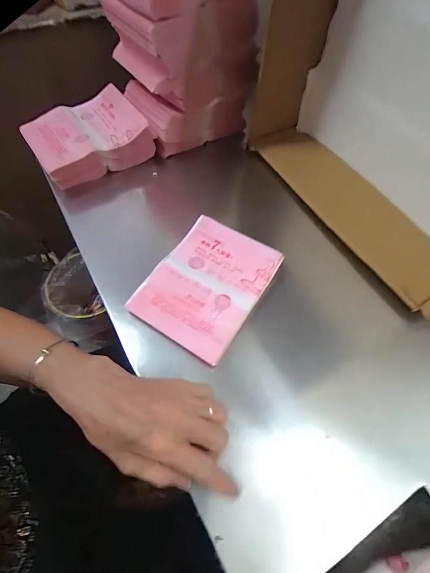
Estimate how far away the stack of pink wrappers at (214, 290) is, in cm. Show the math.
Opposite edges: (239, 232), (168, 338)
True size ≈ 15.3 cm
Size in pixels = √((239 - 168)² + (338 - 232)²) = 128 px
Focal length ≈ 320 px
Distance from the camera = focal length × true size / size in pixels = 320 × 15.3 / 128 = 38.2 cm
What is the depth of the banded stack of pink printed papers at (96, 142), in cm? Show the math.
Opposite edges: (39, 163), (144, 117)
True size ≈ 17.6 cm
Size in pixels = √((144 - 39)² + (163 - 117)²) = 115 px
Distance from the camera = focal length × true size / size in pixels = 320 × 17.6 / 115 = 49.0 cm
